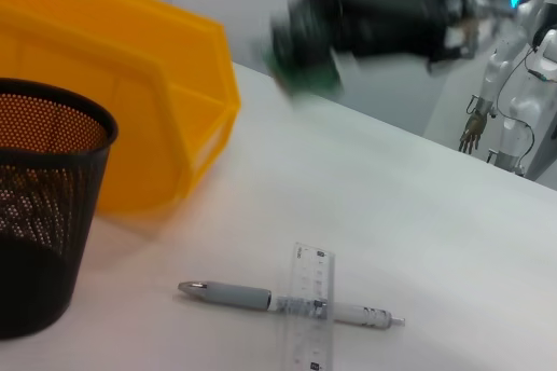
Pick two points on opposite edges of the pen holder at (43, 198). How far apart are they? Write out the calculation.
Actual size ~ 12.0 cm
Edges: (58, 87), (58, 318)
Size in the image = 318 - 87 = 231 px
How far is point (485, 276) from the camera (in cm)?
54.6
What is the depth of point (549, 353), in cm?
47.3
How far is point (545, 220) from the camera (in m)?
0.708
